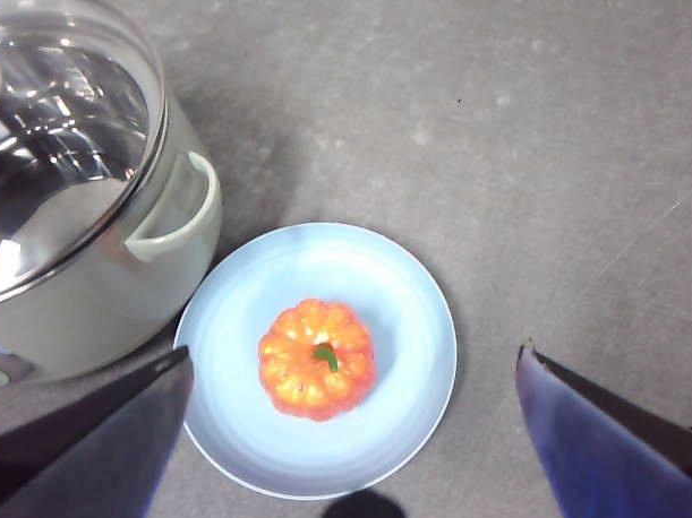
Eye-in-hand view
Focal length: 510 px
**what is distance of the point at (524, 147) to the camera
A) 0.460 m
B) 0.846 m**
A

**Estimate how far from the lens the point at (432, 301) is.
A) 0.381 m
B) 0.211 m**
A

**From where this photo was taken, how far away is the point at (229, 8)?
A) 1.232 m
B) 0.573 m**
B

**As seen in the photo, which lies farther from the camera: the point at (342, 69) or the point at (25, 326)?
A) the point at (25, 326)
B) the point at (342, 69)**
B

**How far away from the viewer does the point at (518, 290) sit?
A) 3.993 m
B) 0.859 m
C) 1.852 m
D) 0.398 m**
D

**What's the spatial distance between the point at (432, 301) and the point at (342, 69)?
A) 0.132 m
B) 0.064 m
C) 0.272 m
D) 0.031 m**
C

